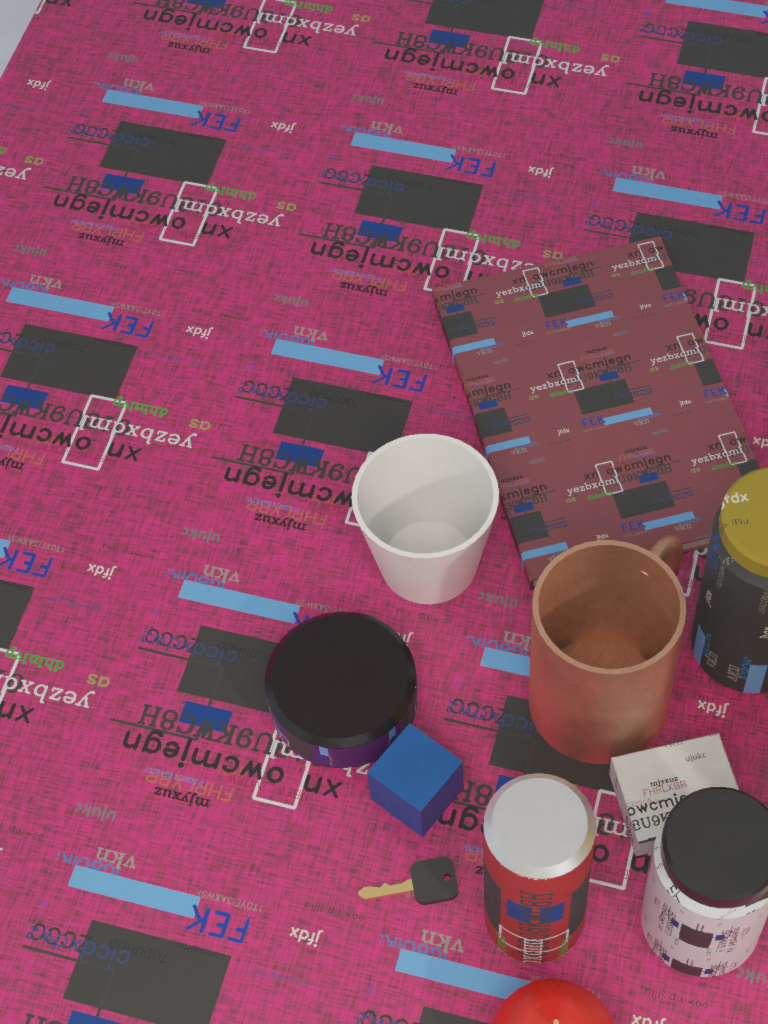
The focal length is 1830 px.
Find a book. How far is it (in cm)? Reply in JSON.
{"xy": [594, 401], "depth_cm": 113.4}
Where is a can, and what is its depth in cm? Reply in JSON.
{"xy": [341, 689], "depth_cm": 101.3}
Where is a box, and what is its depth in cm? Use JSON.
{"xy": [665, 783], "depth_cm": 98.7}
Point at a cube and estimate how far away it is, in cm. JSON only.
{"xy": [416, 780], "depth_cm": 98.0}
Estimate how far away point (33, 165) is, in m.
1.277
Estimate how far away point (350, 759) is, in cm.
101.2
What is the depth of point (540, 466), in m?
1.110
